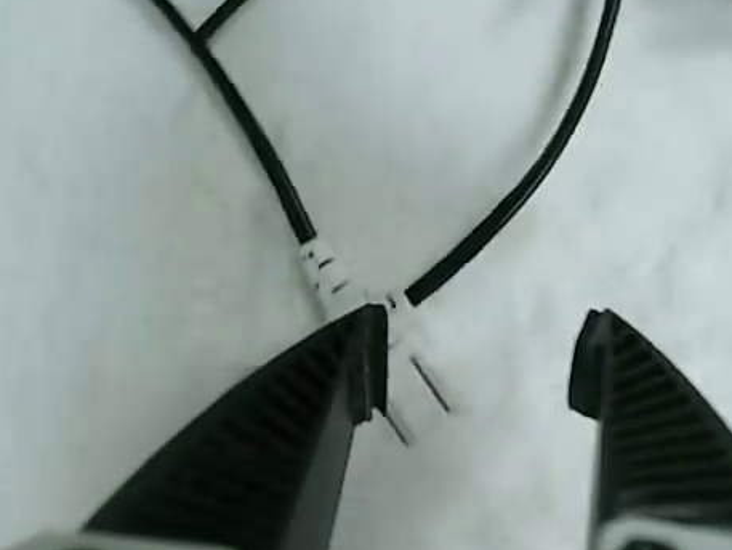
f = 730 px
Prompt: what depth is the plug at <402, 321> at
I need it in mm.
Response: 188 mm.

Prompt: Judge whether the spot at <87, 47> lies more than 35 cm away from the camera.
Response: No.

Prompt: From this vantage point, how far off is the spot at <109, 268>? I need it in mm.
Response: 225 mm.

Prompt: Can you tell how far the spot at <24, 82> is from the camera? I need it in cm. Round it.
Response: 23 cm.

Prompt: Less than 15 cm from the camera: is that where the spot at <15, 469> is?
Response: No.

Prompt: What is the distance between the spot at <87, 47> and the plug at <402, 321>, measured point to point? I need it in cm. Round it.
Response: 12 cm.

